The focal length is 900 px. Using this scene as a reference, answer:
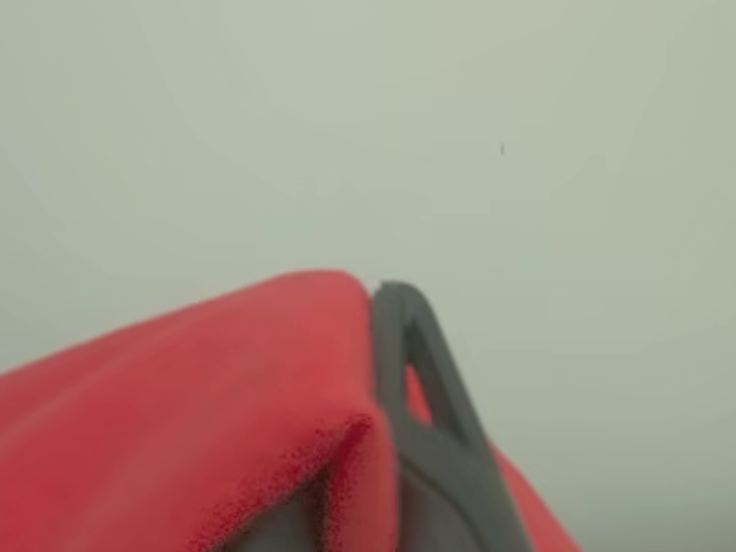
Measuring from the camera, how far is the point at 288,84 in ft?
2.35

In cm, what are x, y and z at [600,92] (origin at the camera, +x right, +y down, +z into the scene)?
(19.1, -15.0, 77.3)

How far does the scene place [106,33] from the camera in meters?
0.67

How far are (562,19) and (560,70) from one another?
0.129 feet

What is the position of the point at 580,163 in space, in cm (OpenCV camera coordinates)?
(17.9, -9.4, 79.0)

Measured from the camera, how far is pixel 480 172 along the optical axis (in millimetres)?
775

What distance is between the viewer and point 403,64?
73.1cm

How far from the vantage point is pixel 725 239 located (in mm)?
845

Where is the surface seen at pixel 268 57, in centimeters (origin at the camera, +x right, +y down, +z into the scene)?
(-7.7, -16.6, 70.7)

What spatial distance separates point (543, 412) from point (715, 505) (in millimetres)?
241

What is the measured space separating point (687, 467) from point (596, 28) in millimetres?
454

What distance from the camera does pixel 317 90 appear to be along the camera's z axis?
28.46 inches

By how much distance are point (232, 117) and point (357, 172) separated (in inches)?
4.40

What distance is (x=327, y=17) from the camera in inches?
27.80

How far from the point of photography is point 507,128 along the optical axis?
2.515ft

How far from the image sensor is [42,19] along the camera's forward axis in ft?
2.16
